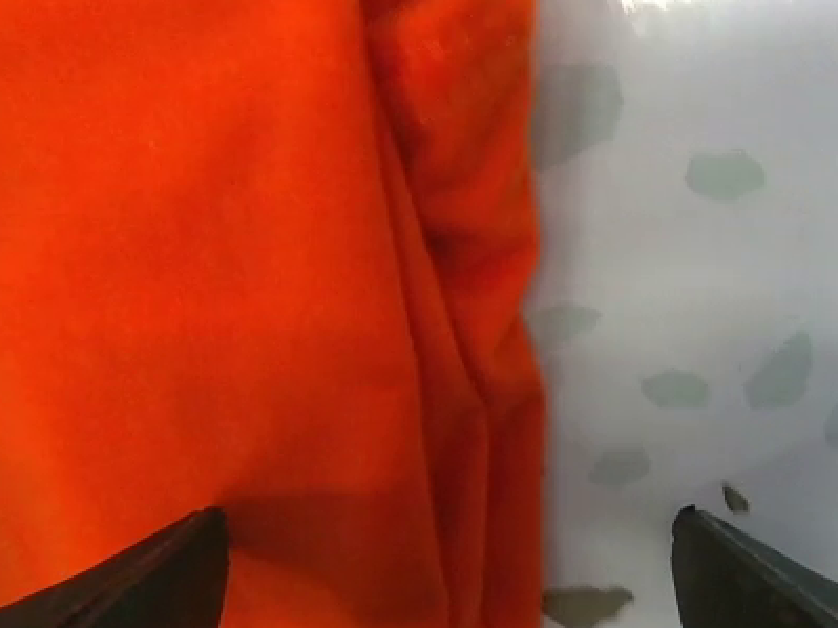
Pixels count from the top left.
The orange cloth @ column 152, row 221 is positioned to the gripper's left.
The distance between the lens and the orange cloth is 123 millimeters.
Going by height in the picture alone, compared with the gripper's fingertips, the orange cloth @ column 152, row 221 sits higher.
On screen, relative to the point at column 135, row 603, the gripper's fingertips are higher.
